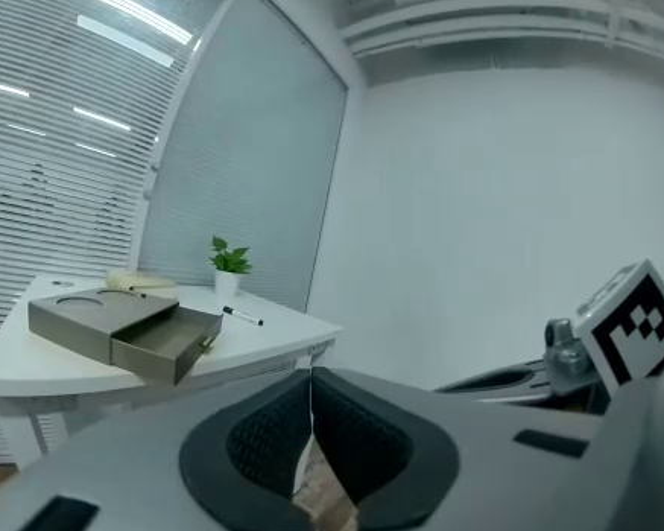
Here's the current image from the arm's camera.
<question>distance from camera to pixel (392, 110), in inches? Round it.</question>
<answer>66 inches</answer>
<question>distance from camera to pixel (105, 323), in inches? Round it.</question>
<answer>9 inches</answer>
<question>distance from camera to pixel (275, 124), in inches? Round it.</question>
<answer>44 inches</answer>
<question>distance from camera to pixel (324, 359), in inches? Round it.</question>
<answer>28 inches</answer>
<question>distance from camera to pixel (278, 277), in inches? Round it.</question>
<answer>52 inches</answer>
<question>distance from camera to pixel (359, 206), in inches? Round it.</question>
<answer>66 inches</answer>
